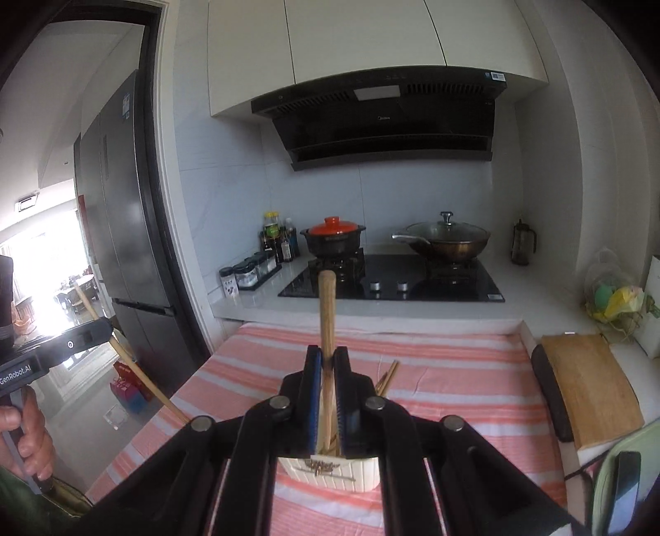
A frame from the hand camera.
How far into the scene is the surface at (427, 151), counting from the camera (cm)? 87 centimeters
whether the surface at (286, 276) is farther from the viewer than the surface at (417, 403) yep
How far is it from the surface at (243, 384) over to the surface at (427, 151) (cm)? 104 centimeters
how far away is the surface at (209, 100) from the camera in this shot
I need it in cm. 75 centimeters
Work out how far the surface at (248, 182) is from the camera's viewpoint. I need it in cm. 108 centimeters
Distance of the surface at (321, 361) relative to the surface at (417, 403) (cm)? 43 centimeters
farther from camera: the surface at (321, 361) than the surface at (243, 384)? nope
Tell me the distance between the surface at (248, 182) and the surface at (209, 100). I need it in cm. 44 centimeters
